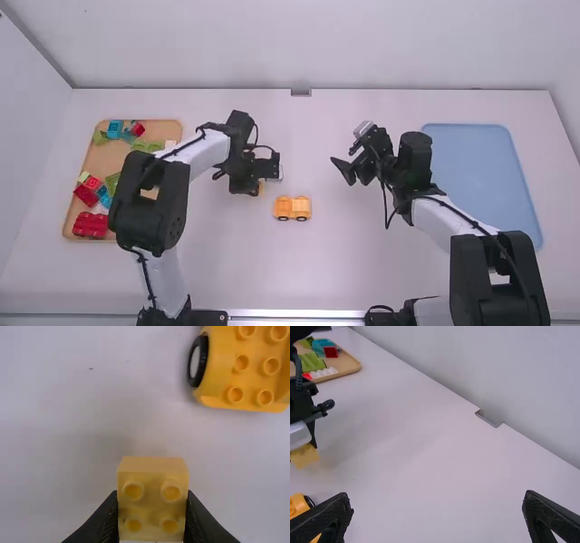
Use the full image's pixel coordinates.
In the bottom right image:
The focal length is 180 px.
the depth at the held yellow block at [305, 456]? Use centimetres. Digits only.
26.2

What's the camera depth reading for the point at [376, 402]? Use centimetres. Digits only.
42.3

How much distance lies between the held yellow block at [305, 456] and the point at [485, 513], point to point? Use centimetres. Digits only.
28.2

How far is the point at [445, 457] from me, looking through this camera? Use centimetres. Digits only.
33.1

